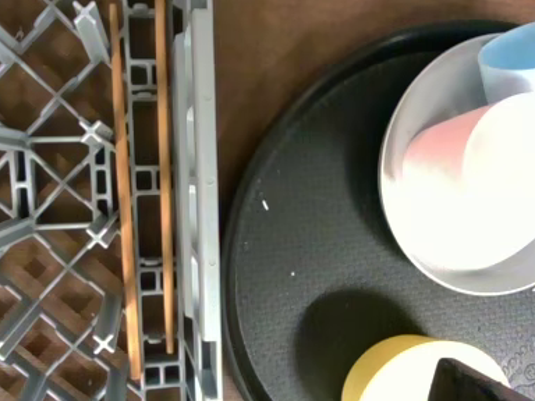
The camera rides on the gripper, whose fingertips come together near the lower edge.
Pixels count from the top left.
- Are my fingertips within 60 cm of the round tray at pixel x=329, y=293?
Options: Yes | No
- Yes
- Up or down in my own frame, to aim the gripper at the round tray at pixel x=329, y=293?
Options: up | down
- down
